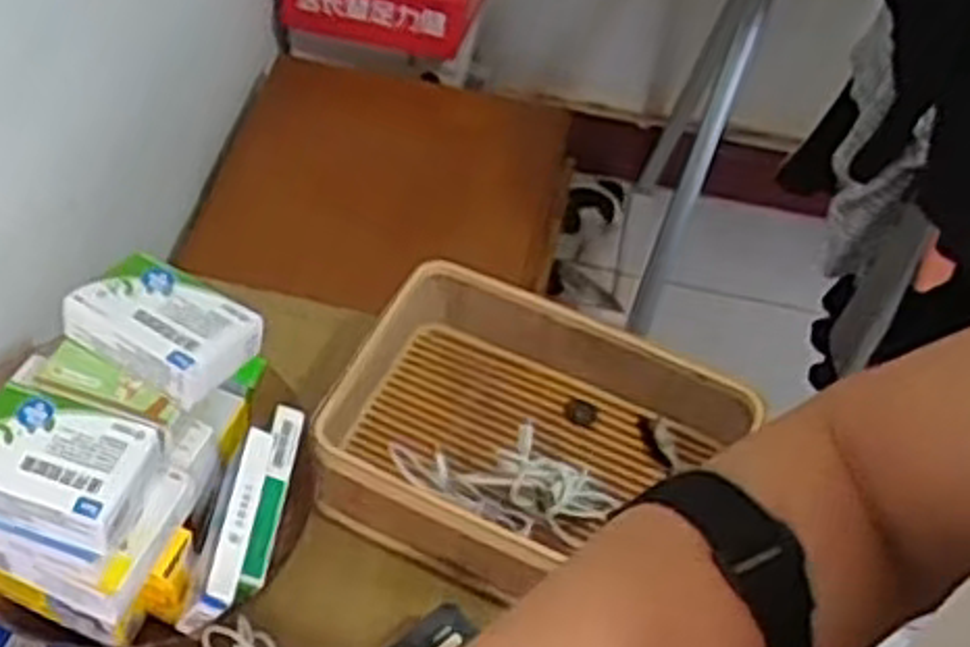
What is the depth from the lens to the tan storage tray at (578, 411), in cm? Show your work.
Edges: (410, 277), (744, 437)
Real span across the view ≈ 27.2 cm
Span in the image = √((744 - 410)² + (437 - 277)²) = 370 px
Focal length ≈ 1170 px
Depth = focal length × real span / span in the image = 1170 × 27.2 / 370 = 86.0 cm
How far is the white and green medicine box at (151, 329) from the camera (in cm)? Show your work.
Edges: (89, 281), (238, 374)
Real span across the view ≈ 11.0 cm
Span in the image = √((238 - 89)² + (374 - 281)²) = 176 px
Depth = focal length × real span / span in the image = 1170 × 11.0 / 176 = 73.1 cm
